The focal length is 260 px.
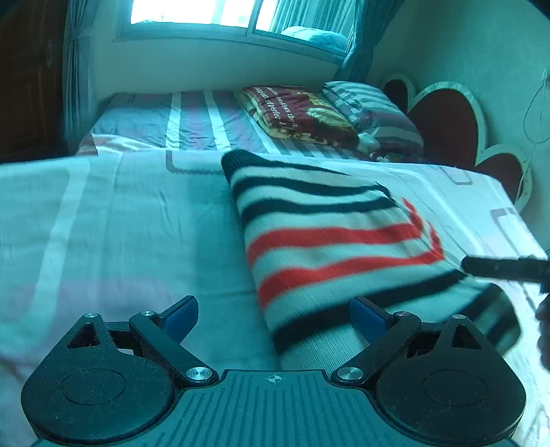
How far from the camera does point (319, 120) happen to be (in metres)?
1.112

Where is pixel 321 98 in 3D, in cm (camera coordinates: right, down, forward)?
(30.2, -87.2, 142.6)

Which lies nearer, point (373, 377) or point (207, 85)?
point (373, 377)

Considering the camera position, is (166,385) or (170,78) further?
(170,78)

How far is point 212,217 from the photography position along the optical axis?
0.243 meters

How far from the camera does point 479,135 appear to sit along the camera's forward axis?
1071 mm

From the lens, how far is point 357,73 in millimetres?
1581

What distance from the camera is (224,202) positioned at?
10.28 inches

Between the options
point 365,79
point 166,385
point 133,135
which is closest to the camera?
point 166,385

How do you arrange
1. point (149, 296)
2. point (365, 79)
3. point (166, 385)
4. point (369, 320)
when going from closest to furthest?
point (166, 385) → point (369, 320) → point (149, 296) → point (365, 79)

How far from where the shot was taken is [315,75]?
1.611 m

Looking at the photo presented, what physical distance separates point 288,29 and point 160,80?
1400 millimetres

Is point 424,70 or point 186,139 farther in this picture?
point 424,70

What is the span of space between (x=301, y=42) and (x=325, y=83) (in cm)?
37.2

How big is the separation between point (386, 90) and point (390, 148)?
2.738 feet

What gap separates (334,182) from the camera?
27.6 centimetres

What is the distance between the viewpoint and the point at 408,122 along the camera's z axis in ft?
4.202

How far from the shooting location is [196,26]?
44.69 inches

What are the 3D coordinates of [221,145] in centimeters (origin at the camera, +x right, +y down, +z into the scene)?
(-20.2, -36.1, 95.0)

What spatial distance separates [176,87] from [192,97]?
0.183m

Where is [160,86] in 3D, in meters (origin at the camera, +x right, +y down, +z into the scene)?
(-0.726, -0.966, 1.326)

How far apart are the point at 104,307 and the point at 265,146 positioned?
38.16 inches

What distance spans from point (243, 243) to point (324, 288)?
9.5 cm
